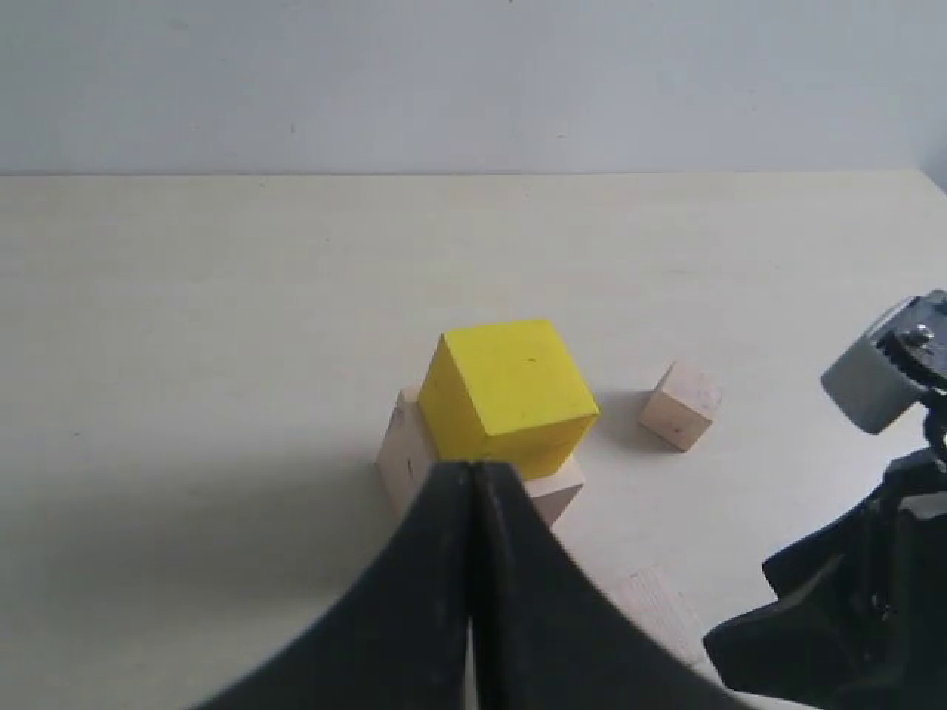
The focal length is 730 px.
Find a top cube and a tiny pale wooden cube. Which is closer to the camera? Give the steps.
Top cube: pixel (505, 392), depth ≈ 33.6 cm
Tiny pale wooden cube: pixel (678, 413), depth ≈ 50.6 cm
Compare the depths: 33.6 < 50.6
Closer: top cube
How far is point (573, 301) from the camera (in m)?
0.598
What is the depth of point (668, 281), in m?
0.648
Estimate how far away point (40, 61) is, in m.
0.477
